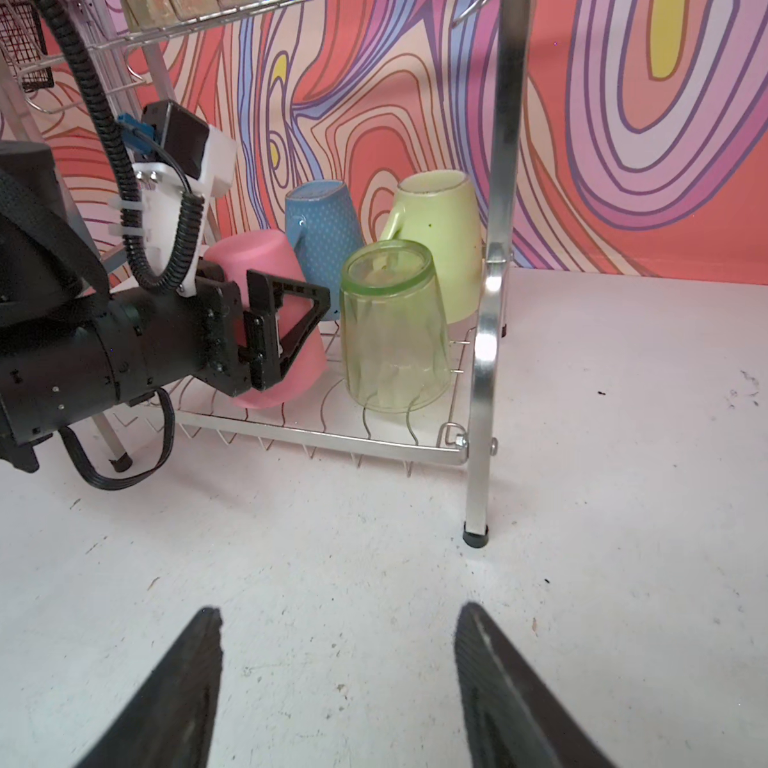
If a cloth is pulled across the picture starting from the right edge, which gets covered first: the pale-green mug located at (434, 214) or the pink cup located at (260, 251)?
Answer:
the pale-green mug
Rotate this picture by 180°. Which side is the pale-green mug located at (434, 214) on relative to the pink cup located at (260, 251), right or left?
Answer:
left
